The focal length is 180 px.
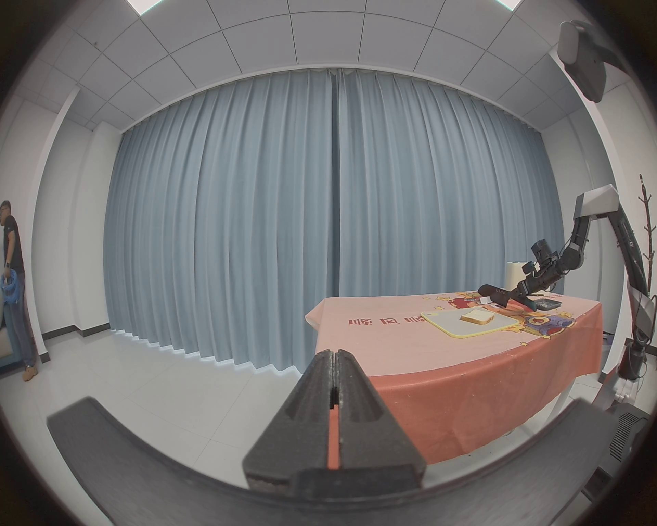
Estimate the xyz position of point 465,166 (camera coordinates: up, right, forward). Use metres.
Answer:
(0.868, 1.261, 1.257)

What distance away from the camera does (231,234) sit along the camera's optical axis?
1.304 m

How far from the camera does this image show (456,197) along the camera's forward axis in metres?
1.253

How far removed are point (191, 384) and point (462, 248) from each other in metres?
2.384

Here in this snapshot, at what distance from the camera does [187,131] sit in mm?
1266

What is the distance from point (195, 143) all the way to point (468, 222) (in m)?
2.635

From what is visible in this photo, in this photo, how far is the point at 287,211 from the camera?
1.294 meters

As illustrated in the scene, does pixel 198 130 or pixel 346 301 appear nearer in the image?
pixel 346 301

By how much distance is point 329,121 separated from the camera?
1253 millimetres

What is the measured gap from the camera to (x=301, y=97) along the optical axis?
1.266 meters

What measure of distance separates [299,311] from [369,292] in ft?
1.728

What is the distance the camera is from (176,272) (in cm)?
129.4

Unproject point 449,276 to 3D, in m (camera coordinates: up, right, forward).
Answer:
(-0.129, 1.007, 1.310)

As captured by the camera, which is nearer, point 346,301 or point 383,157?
point 346,301

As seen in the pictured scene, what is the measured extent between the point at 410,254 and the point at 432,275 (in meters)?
0.255

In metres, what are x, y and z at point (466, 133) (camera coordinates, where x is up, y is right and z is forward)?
(1.281, 1.377, 1.246)

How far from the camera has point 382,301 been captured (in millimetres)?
717

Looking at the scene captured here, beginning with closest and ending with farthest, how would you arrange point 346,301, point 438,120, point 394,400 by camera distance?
1. point 394,400
2. point 346,301
3. point 438,120

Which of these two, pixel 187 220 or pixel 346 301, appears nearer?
pixel 346 301

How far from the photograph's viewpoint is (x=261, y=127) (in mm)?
1248

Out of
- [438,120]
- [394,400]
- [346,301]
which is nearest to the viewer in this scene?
[394,400]

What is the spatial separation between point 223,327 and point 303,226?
3.557 ft

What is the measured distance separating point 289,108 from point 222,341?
2.141 m
